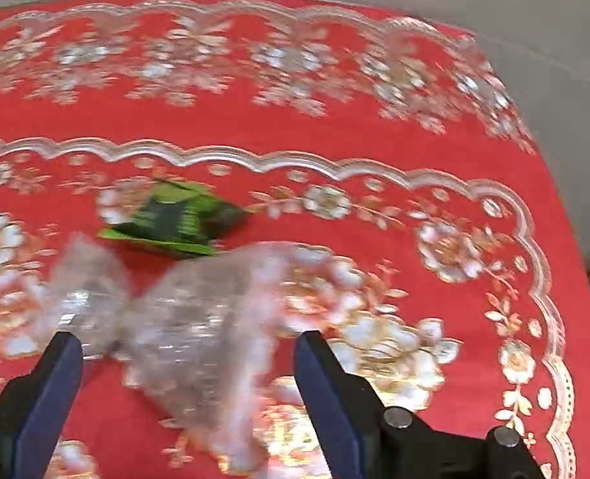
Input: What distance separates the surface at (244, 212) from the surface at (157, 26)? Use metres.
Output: Roughly 0.284 m.
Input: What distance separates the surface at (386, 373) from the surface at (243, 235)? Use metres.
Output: Roughly 0.110 m.
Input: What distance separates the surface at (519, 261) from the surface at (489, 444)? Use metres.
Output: Roughly 0.205 m.
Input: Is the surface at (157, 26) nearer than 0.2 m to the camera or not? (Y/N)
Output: N.
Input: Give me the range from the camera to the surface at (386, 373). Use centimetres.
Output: Roughly 19.2 cm from the viewpoint.
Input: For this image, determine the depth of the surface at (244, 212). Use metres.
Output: That's 0.221 m.
